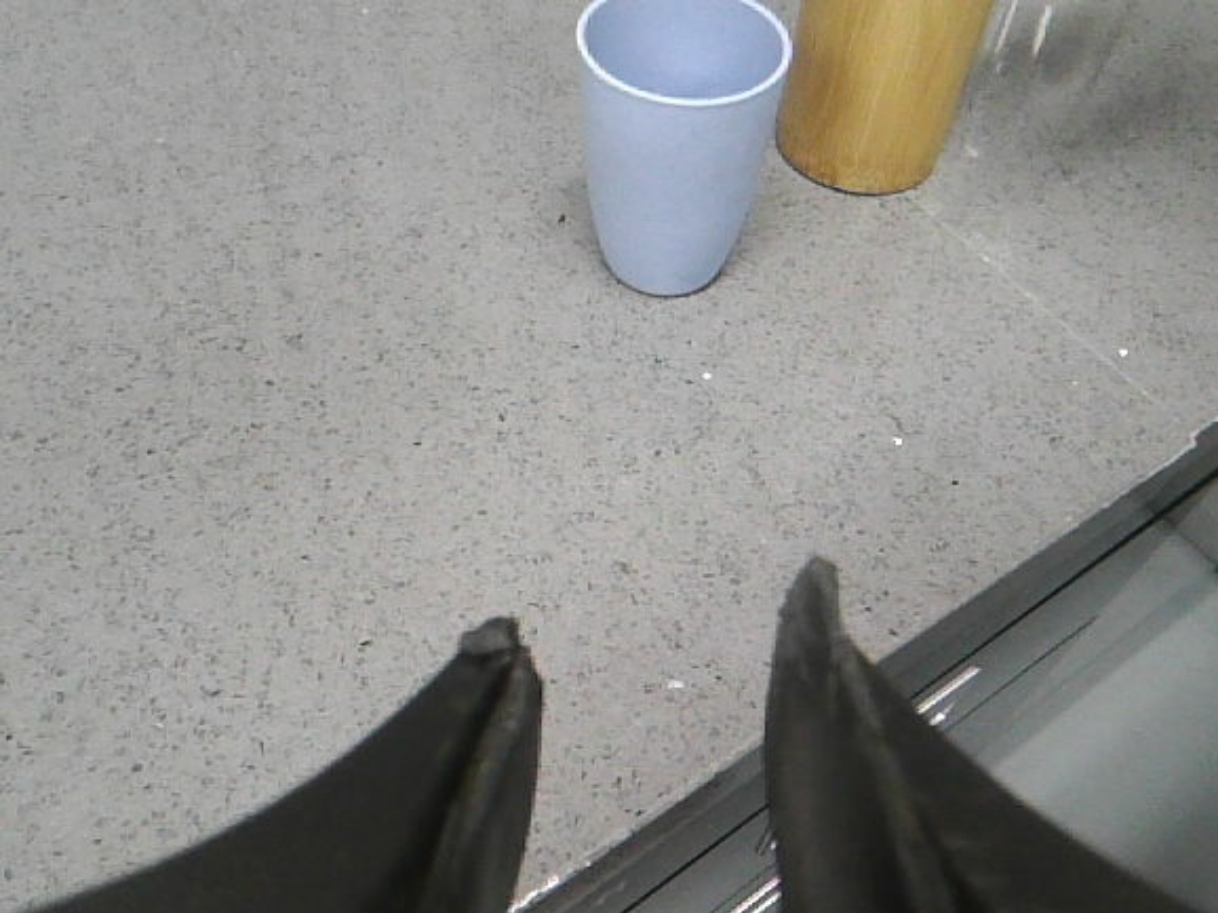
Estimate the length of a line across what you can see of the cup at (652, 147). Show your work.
Actual size ≈ 6.6 cm
Edges: (586, 147), (763, 147)
Apparent size = 763 - 586 = 177 px
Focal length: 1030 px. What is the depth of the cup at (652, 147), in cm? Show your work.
Depth = focal length · actual size / apparent size = 1030 · 6.6 / 177 = 38.4 cm
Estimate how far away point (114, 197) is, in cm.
45.7
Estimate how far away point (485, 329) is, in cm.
42.8
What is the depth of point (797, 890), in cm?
10.3
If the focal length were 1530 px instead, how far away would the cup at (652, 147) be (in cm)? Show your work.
Depth = focal length · actual size / apparent size = 1530 · 6.6 / 177 = 57.1 cm
